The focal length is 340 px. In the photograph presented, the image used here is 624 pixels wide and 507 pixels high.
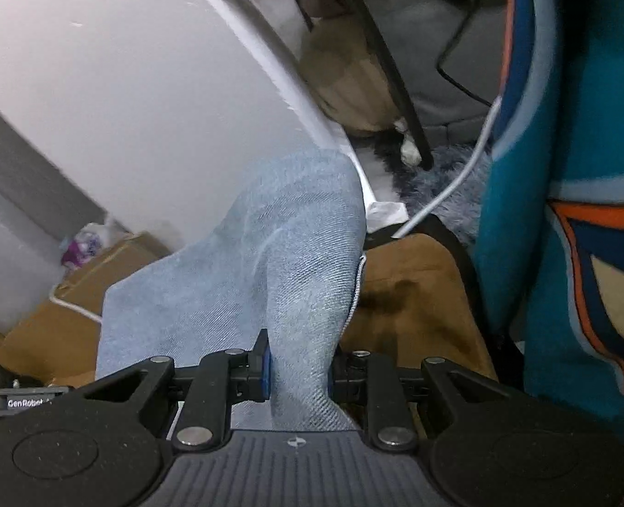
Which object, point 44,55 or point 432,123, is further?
point 432,123

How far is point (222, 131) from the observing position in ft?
1.002

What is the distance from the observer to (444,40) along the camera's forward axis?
1.225 feet

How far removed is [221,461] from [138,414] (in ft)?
0.075

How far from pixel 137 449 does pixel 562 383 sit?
0.201m

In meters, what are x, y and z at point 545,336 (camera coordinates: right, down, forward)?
(0.127, 0.044, 0.152)

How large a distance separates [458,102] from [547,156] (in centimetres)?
39.2

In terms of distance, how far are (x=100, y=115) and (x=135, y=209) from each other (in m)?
0.118

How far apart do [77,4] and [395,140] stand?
52.3 cm

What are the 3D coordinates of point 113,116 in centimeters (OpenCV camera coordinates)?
(-18.8, -13.1, 27.1)

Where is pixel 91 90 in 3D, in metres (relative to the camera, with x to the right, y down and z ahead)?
(-0.204, -0.153, 0.246)

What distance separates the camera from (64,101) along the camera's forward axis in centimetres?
24.5

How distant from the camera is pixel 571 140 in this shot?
89mm

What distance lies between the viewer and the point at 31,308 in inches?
23.36

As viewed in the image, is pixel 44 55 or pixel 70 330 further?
pixel 70 330

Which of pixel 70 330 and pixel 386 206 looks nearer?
pixel 386 206

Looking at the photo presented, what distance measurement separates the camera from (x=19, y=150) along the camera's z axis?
0.515 m

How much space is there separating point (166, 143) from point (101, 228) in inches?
9.38

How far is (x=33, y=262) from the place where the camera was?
0.514 m

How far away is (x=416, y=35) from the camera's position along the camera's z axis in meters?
0.383

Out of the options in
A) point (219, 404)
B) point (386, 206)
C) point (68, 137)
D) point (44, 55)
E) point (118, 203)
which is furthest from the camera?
point (386, 206)

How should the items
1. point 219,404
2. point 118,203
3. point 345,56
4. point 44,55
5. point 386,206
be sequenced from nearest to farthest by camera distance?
point 219,404, point 44,55, point 118,203, point 386,206, point 345,56

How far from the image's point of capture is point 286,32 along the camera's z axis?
27.88 inches
